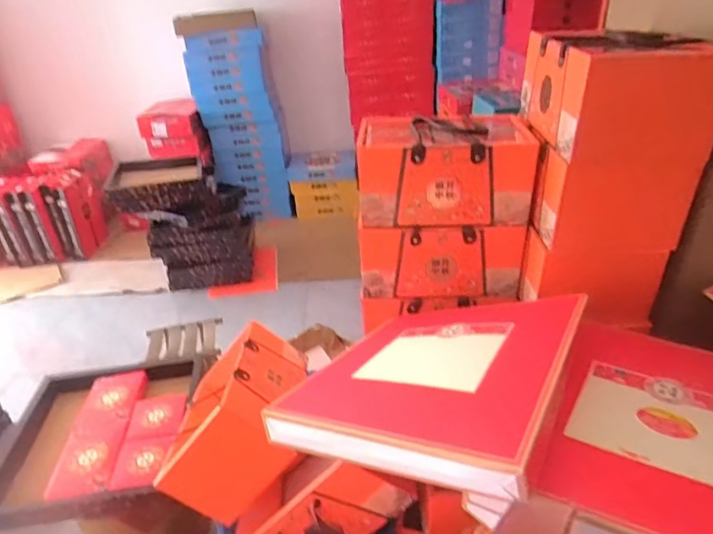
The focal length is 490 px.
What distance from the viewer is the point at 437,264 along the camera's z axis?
1.110 metres

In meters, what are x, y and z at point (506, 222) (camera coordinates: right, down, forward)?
(0.319, -0.095, 1.047)

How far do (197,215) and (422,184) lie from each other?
1.679 meters

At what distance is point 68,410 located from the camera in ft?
4.059

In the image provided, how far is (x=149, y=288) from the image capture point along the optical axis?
8.447 ft

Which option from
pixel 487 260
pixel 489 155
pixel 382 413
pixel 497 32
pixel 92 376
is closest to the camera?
pixel 382 413

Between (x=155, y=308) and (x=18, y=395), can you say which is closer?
(x=18, y=395)

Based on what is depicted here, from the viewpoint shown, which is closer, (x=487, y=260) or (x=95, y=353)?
(x=487, y=260)

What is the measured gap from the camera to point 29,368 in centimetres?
220.1

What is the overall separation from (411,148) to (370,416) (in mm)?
522

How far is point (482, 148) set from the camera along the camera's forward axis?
0.958 meters

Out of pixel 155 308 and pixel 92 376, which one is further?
pixel 155 308

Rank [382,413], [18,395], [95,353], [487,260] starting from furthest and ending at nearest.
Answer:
[95,353], [18,395], [487,260], [382,413]

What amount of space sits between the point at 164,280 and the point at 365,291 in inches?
66.82

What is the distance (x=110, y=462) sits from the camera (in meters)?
1.102

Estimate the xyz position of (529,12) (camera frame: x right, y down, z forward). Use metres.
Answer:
(0.808, -1.187, 2.285)

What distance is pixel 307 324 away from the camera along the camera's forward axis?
8.301 ft

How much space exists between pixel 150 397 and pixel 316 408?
60.1cm

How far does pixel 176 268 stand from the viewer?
8.270 ft

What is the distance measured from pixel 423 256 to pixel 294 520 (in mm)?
594

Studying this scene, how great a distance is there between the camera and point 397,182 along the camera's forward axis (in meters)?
1.018

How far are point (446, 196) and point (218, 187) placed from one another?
184.9 centimetres

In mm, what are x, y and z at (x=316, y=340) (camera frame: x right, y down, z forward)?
(-171, 315, 2116)
